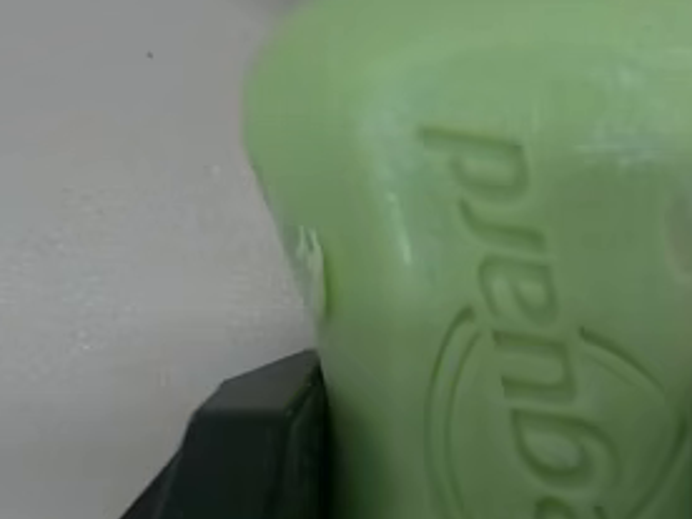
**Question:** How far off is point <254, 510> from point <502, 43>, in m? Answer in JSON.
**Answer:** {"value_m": 0.044}

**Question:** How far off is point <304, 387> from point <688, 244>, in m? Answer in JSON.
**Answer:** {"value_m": 0.034}

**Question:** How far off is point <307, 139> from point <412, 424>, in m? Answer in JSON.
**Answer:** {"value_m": 0.027}

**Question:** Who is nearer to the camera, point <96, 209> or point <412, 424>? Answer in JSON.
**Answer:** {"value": "point <412, 424>"}

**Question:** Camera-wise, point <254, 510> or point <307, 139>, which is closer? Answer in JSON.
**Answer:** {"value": "point <254, 510>"}

